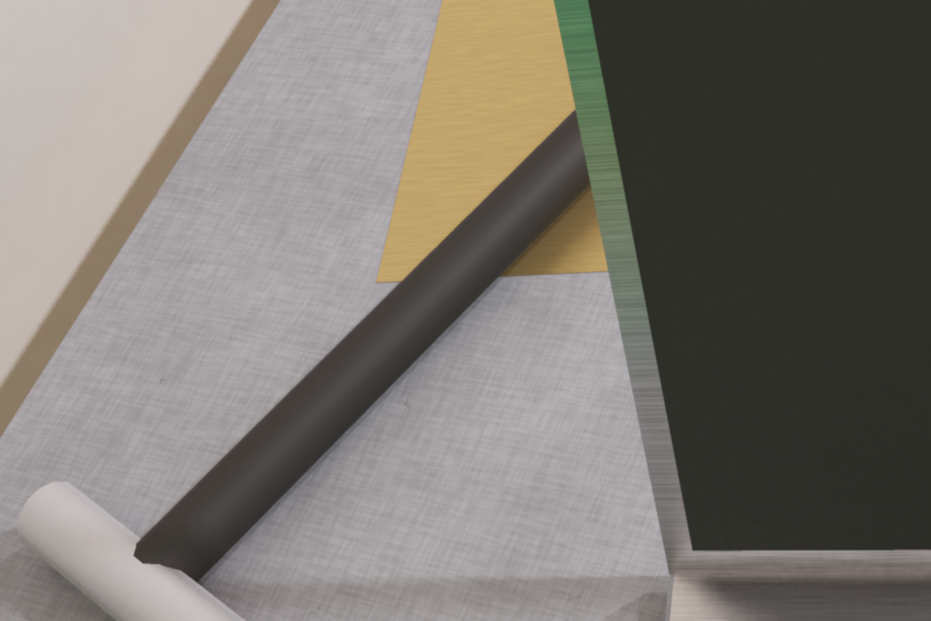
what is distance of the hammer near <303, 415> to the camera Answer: That's 648 millimeters.
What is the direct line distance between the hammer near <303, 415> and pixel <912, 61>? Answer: 272 millimeters
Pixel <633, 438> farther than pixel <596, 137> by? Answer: My estimate is 143 millimeters.
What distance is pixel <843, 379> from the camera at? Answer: Maybe 524 millimeters.
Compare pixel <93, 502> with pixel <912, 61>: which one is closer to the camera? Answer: It's pixel <912, 61>.
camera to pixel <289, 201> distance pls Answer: Approximately 756 millimeters.
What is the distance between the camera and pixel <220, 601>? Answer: Depth: 617 millimeters.
